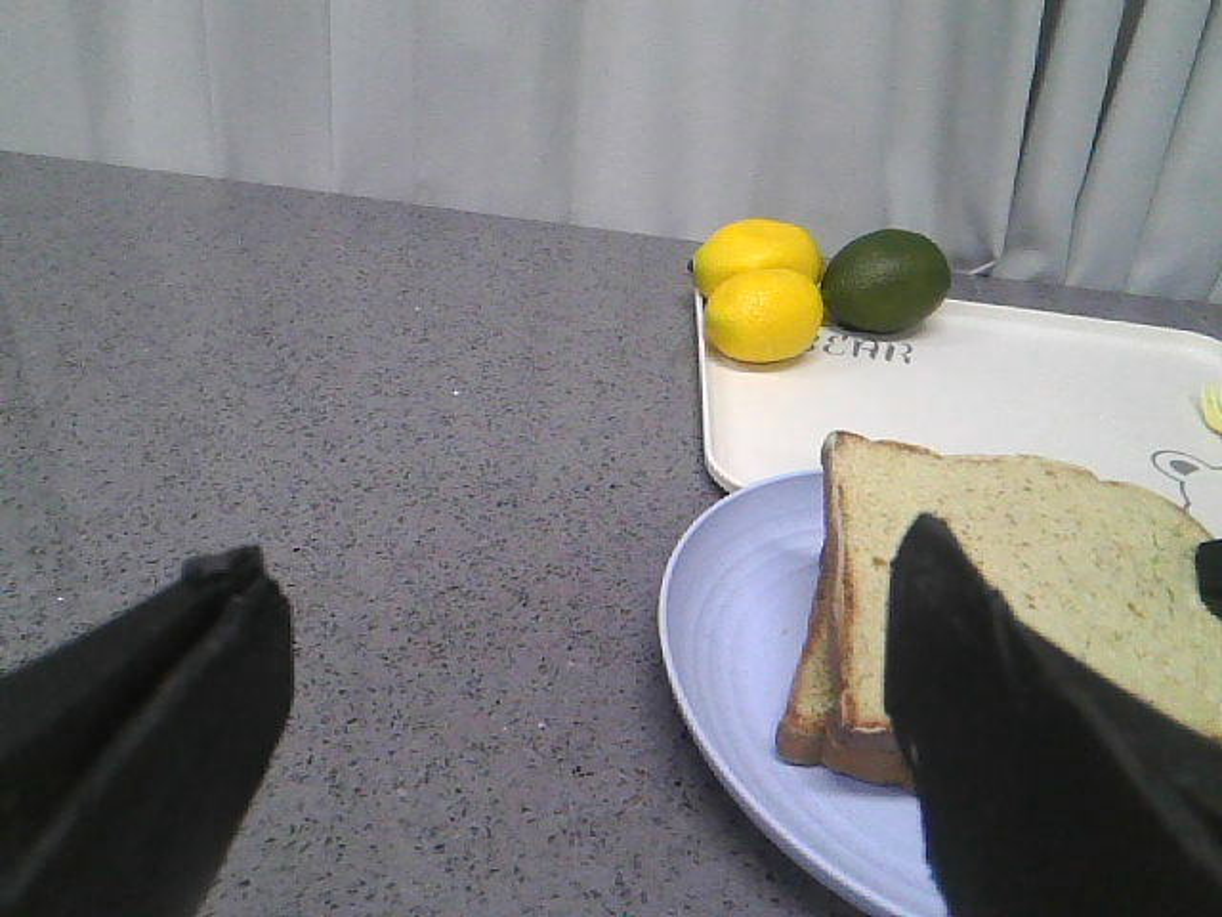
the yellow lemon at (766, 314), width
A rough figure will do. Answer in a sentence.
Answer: I'd put it at 3 inches.
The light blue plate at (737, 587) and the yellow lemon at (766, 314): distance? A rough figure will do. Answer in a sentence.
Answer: I'd say 8 inches.
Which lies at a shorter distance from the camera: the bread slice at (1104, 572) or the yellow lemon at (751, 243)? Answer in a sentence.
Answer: Pretty sure it's the bread slice.
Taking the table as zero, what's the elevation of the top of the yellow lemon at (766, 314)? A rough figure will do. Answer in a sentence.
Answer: Its top is 2 inches up.
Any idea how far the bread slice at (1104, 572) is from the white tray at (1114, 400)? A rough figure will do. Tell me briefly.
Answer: About 12 inches, straight-line.
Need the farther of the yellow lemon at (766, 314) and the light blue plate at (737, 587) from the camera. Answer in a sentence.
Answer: The yellow lemon is the farther one.
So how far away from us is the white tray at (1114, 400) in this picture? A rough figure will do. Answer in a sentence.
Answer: It's roughly 23 inches from the lens.
